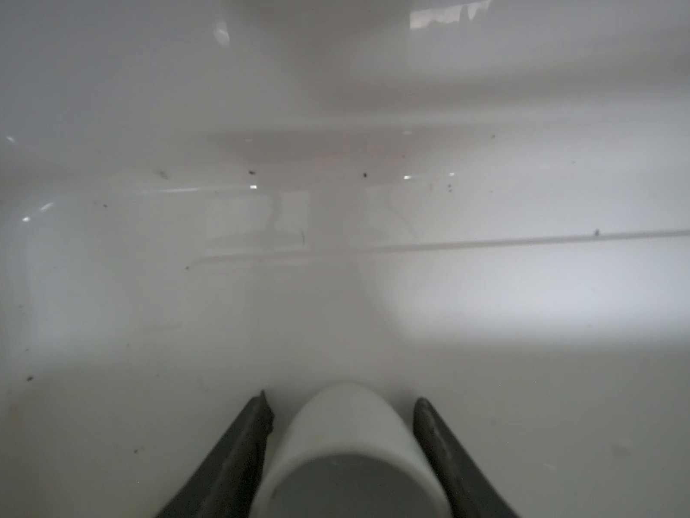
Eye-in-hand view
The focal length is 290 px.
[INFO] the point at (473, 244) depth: 8.8 cm
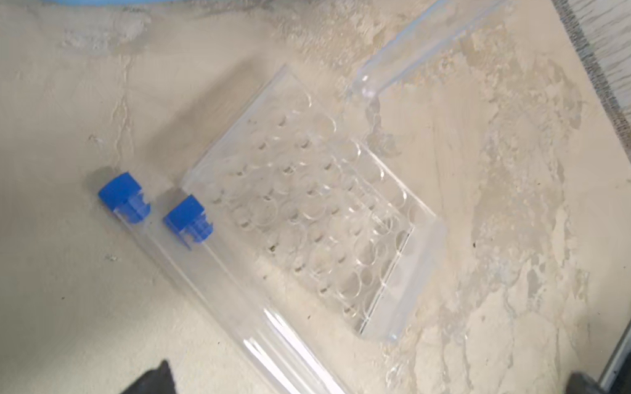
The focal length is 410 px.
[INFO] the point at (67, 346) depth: 19.5 cm
